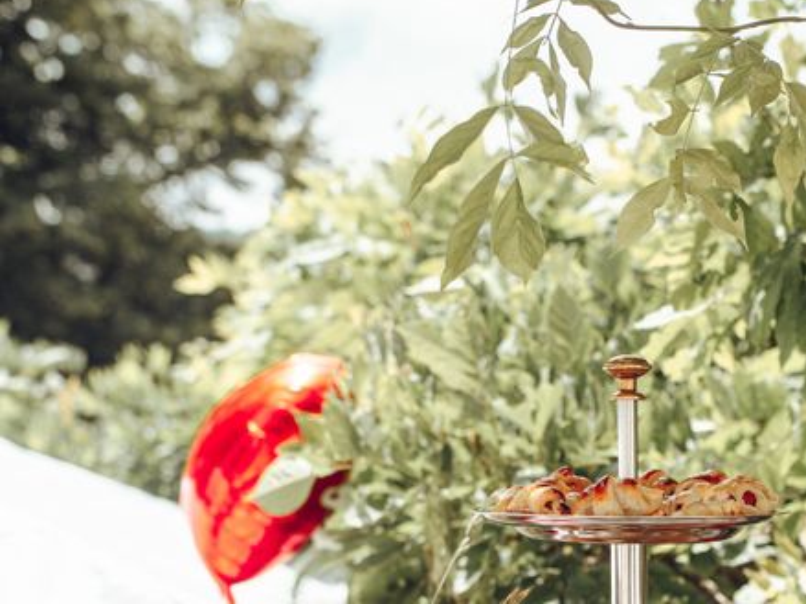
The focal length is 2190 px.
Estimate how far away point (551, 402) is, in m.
2.67
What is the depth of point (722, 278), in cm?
250.1
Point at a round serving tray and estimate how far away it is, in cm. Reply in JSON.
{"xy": [626, 527], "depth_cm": 173.5}
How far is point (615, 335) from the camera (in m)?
2.98
